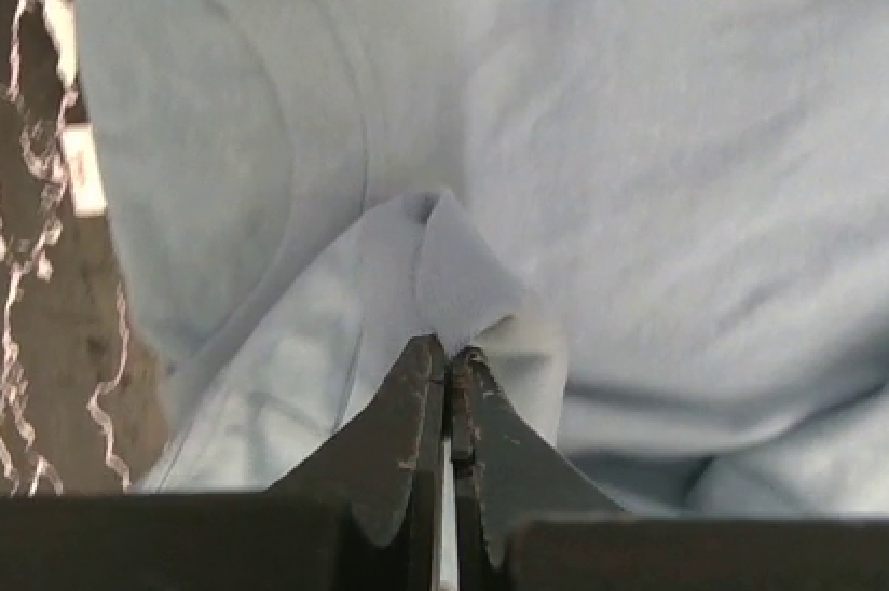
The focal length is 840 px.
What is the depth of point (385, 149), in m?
0.250
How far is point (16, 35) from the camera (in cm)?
23.7
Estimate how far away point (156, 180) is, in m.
0.247
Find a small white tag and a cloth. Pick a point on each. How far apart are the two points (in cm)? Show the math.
Small white tag: at (78, 139), depth ≈ 24.7 cm
Cloth: at (758, 31), depth ≈ 24.5 cm
Difference across the image ≈ 20.2 cm
Depth difference = 24.7 - 24.5 = 0.2 cm
Total distance = √(difference across the image² + depth difference²) = √(20.2² + 0.2²) = 20.2 cm
